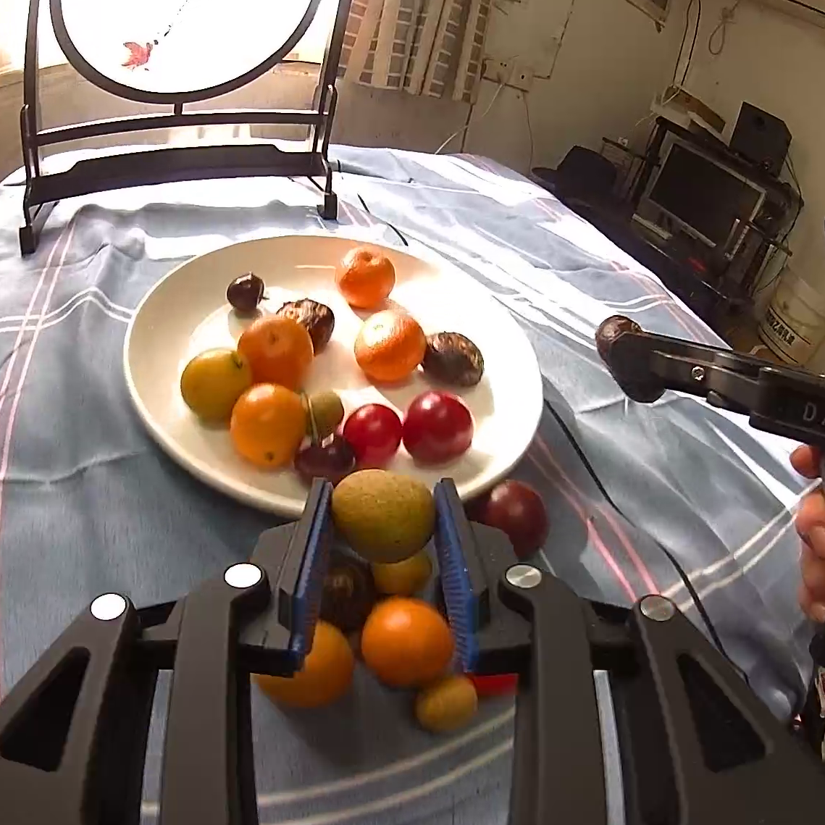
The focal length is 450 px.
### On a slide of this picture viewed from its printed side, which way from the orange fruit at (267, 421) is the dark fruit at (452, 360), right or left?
right

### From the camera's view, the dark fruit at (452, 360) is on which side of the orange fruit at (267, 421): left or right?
right

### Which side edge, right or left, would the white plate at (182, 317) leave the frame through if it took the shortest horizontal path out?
left

